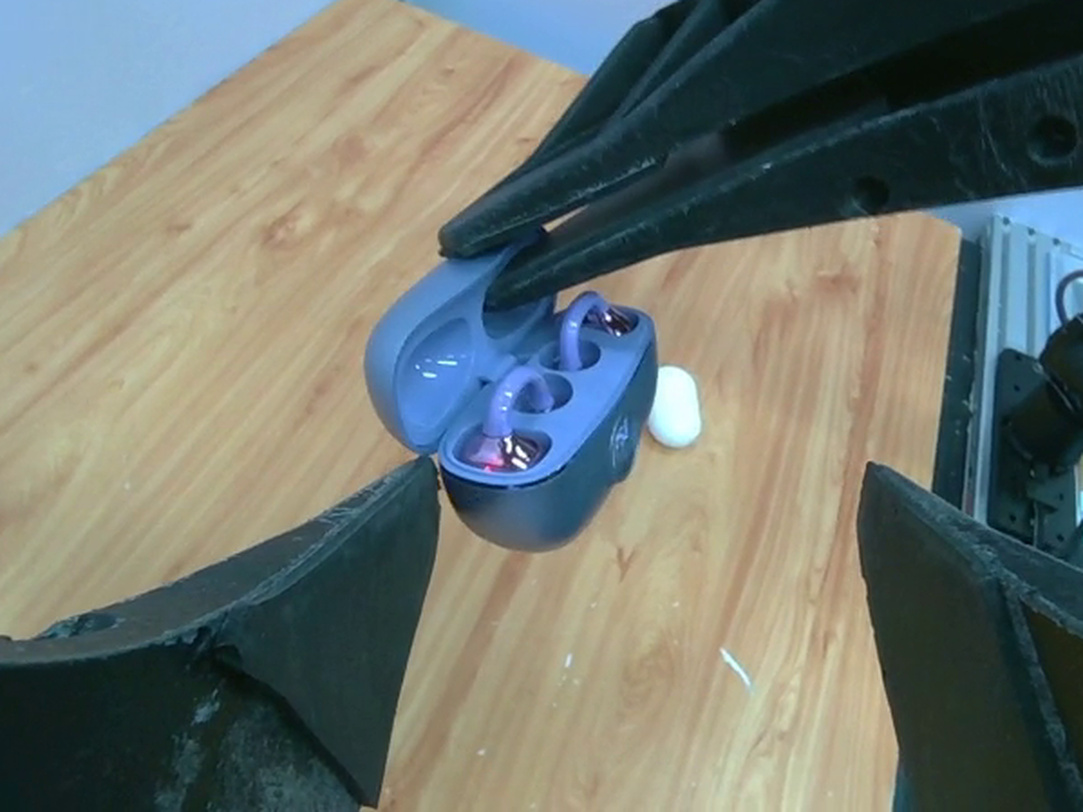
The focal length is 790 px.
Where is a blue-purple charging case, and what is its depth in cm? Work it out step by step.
Location: (445, 346)
Opposite edges: (374, 329), (632, 460)
Size in pixels = sqrt((632 - 374)^2 + (460 - 329)^2) = 289 px
Actual size: about 5.7 cm
Distance = focal length * actual size / size in pixels = 790 * 5.7 / 289 = 15.6 cm
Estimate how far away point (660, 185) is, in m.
0.151
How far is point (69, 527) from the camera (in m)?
0.450
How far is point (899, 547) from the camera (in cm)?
12.0
